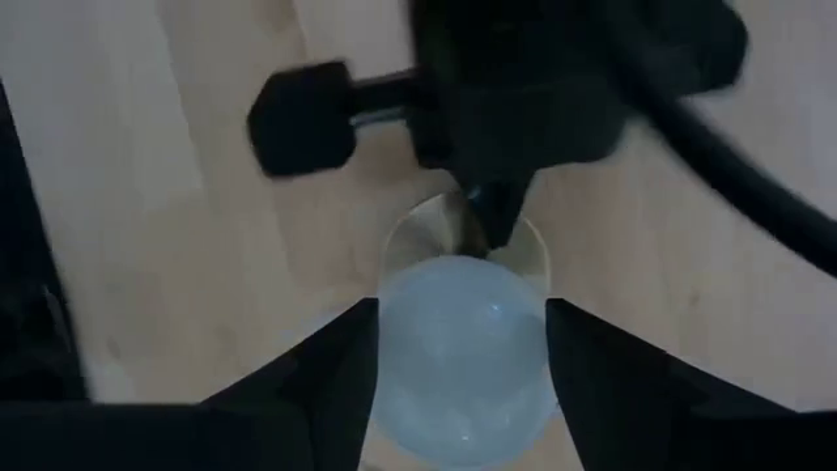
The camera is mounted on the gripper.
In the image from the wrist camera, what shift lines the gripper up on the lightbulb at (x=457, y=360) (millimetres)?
left: 1 mm, then down: 12 mm

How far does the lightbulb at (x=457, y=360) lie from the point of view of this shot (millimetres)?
approximately 109 mm

